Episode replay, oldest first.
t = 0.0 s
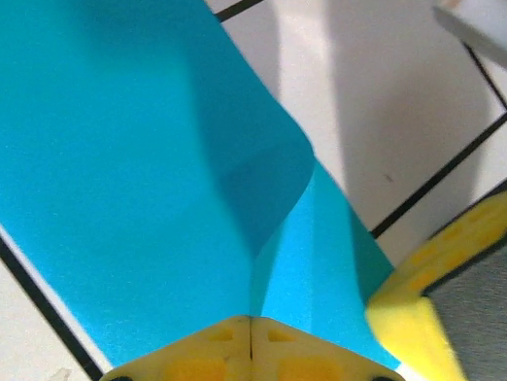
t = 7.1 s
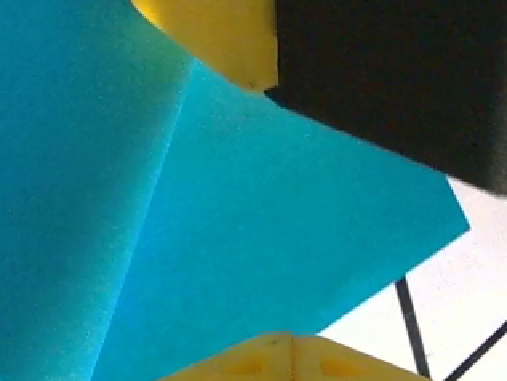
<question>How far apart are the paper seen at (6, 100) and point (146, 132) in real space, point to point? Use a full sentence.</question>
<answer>The straight-line distance between the paper seen at (6, 100) and point (146, 132) is 2.4 cm.</answer>
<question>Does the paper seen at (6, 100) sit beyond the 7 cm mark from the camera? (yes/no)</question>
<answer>yes</answer>
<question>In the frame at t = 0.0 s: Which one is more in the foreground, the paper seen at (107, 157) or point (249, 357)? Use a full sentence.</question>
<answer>In the depth comparison of the paper seen at (107, 157) and point (249, 357), the closer one is point (249, 357).</answer>
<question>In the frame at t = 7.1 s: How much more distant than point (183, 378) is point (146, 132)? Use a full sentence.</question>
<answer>Point (146, 132) sits deeper in the scene than point (183, 378), by 3.4 cm.</answer>
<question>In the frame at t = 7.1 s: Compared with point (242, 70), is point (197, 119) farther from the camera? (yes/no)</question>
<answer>yes</answer>
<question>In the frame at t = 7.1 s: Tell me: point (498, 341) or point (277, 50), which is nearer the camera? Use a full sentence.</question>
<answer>Of the two, point (498, 341) and point (277, 50), the one nearest the camera is point (277, 50).</answer>
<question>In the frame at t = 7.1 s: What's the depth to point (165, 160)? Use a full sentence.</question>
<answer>In camera coordinates, point (165, 160) has a depth of 11.7 cm.</answer>
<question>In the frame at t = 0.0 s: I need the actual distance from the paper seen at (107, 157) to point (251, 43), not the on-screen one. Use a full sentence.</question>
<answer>The estimated distance from point (251, 43) to the paper seen at (107, 157) is 6.7 cm.</answer>
